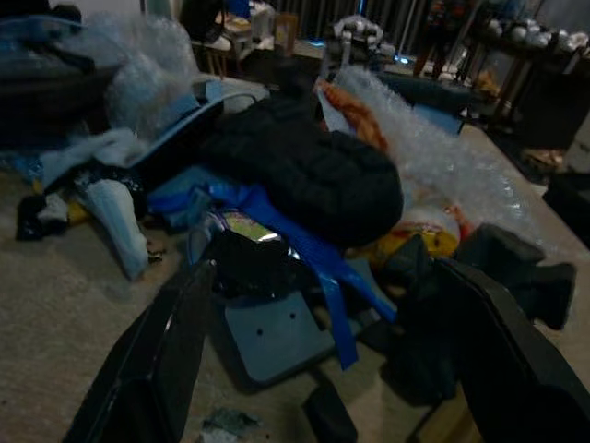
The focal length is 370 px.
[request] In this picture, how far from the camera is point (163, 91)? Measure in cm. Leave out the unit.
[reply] 33.7
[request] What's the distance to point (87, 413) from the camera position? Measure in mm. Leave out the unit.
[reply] 65
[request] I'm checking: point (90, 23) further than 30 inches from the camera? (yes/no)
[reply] no
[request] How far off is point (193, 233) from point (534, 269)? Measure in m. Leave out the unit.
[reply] 0.185
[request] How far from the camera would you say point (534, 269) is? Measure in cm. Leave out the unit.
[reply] 19.2
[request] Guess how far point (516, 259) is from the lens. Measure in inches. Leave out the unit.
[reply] 7.6
